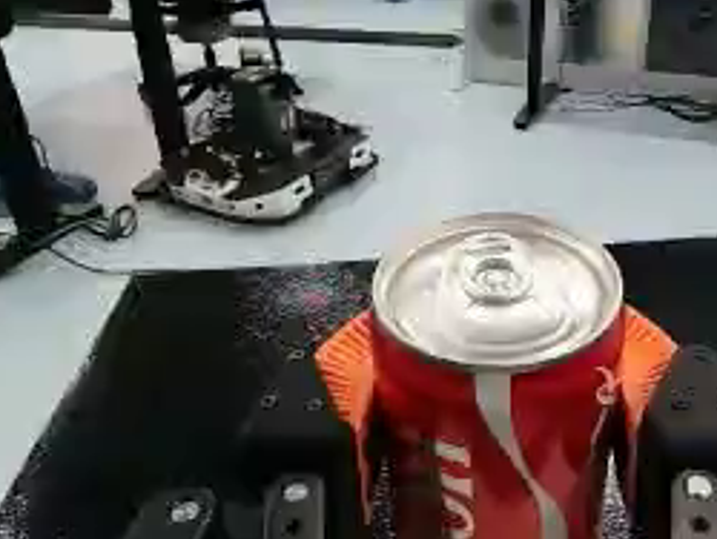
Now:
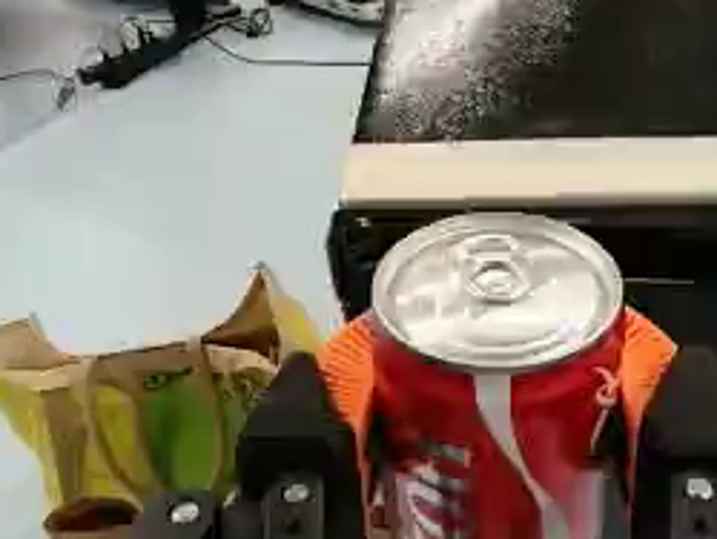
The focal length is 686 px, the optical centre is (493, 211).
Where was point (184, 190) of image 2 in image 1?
out of view
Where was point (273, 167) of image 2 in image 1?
hidden
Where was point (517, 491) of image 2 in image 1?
moved
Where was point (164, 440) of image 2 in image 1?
out of view
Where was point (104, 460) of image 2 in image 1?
out of view
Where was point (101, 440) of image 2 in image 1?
out of view
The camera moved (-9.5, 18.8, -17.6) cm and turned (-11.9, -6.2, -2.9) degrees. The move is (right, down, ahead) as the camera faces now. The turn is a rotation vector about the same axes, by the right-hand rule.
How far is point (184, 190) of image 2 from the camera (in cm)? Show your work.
Match in image 1: out of view, so can't triangulate
Depth by eye ≈ 167.3 cm
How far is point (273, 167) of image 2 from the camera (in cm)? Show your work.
Match in image 1: hidden, so can't triangulate
Depth by eye ≈ 173.7 cm
